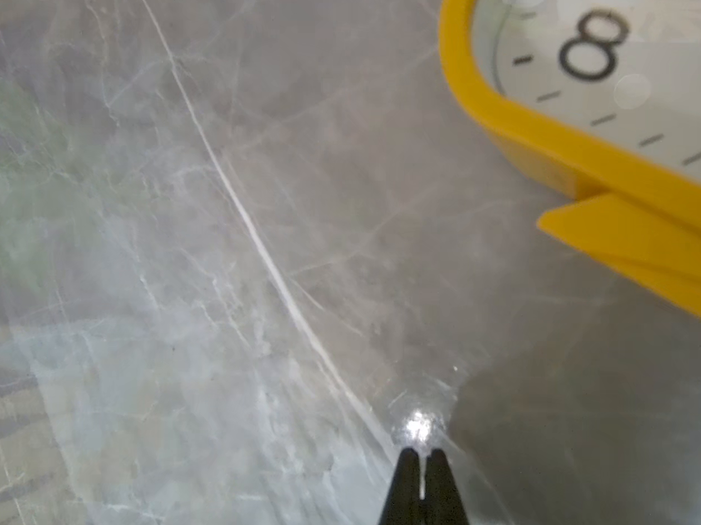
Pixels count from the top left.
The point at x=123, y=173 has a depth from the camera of 19.2 cm.
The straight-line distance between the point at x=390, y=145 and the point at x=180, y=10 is 11.2 cm.
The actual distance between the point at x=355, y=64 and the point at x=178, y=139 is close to 8.8 cm.
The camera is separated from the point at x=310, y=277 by 13.2 cm.
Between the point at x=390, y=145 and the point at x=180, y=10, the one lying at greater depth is the point at x=180, y=10.
